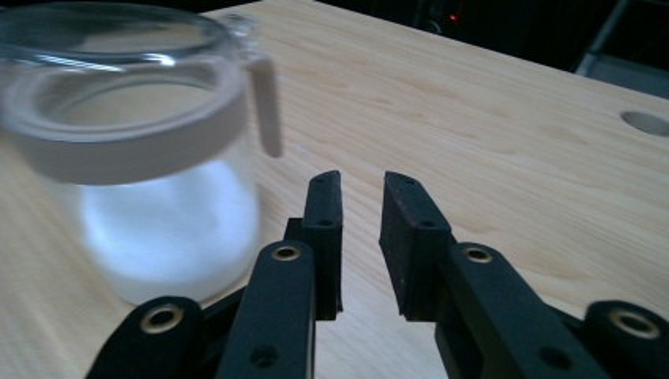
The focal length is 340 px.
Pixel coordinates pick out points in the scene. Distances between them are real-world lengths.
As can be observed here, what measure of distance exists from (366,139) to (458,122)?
91mm

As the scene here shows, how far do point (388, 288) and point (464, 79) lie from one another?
29.0 centimetres

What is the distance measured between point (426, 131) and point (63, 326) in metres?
0.262

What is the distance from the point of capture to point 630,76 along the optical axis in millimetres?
1245

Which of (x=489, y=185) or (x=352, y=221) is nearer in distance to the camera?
(x=352, y=221)

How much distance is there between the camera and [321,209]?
0.275 feet

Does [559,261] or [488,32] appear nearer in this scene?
[559,261]

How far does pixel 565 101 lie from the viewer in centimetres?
35.2

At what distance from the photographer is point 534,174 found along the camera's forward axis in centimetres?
25.2

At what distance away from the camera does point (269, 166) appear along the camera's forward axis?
0.238 metres

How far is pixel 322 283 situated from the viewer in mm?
78

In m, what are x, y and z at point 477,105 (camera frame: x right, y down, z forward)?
(0.139, -0.082, 0.332)

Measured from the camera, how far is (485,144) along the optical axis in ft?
0.915

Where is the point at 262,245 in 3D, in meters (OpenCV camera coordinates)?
(-0.039, 0.031, 0.187)

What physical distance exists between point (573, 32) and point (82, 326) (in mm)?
1717

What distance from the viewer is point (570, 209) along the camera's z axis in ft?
0.742
